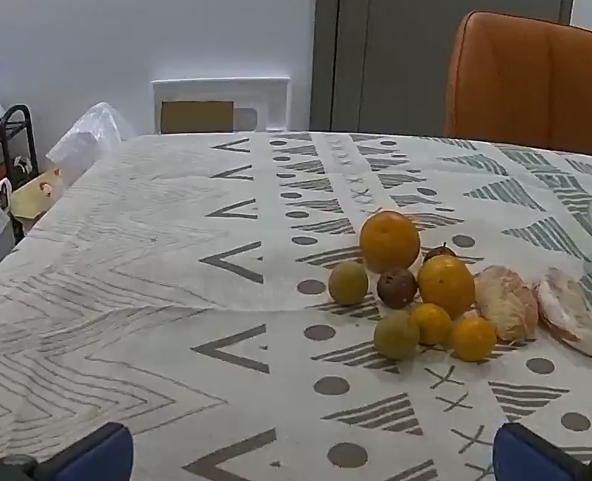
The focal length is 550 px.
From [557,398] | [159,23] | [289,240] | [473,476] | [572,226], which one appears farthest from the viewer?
[159,23]

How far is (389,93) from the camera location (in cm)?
182.5

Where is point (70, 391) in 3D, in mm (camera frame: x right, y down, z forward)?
(-121, 78, 267)

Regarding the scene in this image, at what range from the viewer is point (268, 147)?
602 mm

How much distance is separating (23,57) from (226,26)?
29.17 inches

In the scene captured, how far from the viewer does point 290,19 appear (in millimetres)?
1712

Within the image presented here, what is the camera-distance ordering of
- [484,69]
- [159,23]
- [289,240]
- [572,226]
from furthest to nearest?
[159,23]
[484,69]
[572,226]
[289,240]

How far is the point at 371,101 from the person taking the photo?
6.026 ft

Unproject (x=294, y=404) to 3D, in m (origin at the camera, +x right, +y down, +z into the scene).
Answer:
(-0.001, 0.082, 0.267)

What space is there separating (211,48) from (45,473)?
1.81 m

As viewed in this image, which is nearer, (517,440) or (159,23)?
(517,440)

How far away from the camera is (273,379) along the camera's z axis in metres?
0.28

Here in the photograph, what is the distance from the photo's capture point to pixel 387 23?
171.3cm

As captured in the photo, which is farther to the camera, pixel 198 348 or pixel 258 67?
pixel 258 67

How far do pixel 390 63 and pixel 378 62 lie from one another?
40 mm

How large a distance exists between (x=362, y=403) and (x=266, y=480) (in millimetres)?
70

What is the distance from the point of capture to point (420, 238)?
0.41m

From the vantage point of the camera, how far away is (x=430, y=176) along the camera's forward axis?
53.3cm

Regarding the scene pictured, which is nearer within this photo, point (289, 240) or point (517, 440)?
point (517, 440)

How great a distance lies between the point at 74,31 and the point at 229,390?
70.32 inches

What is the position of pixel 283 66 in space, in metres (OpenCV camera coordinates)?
(-0.045, -0.588, 1.786)

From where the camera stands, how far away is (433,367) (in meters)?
0.30

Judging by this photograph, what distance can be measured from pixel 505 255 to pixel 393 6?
151.6 centimetres
